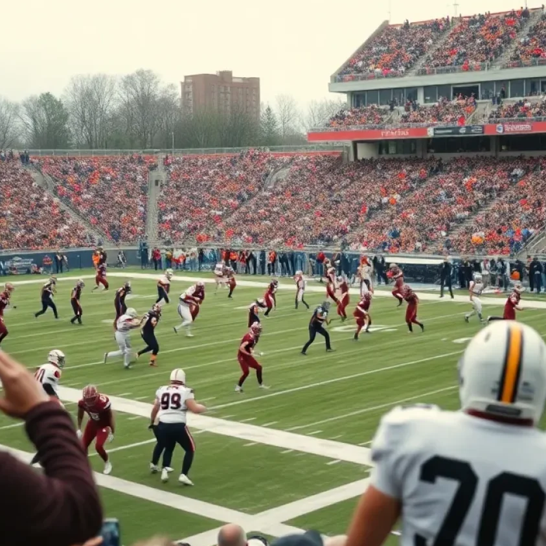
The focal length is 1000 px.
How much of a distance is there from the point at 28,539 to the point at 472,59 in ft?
154

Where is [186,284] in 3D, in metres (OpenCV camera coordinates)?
(-3.12, 0.42, 35.91)

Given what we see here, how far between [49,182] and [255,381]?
115 ft

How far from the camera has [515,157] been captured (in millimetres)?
44047

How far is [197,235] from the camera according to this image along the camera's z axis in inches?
1877

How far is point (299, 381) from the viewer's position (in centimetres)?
1811

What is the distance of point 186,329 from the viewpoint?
81.8ft

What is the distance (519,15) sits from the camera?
48767 mm

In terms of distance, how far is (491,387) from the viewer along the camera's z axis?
8.55 ft

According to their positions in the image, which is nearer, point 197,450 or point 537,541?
point 537,541

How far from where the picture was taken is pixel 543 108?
42.3 meters

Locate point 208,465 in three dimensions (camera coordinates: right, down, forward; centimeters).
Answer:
(-83, 250, 1298)

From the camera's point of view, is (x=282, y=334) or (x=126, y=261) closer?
(x=282, y=334)

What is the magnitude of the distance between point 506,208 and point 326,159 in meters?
13.6

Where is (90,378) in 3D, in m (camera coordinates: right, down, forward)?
(-3.47, 2.01, 19.00)

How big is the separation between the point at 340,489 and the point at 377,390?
552cm

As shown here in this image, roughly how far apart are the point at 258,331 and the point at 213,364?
3027mm

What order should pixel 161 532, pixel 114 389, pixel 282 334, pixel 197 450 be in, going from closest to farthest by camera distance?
pixel 161 532, pixel 197 450, pixel 114 389, pixel 282 334

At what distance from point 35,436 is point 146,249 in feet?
142

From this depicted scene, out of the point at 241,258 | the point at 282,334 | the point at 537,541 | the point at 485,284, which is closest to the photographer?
the point at 537,541

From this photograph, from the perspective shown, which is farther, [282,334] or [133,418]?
[282,334]

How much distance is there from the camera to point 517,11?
161 feet

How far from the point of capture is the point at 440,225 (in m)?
39.7
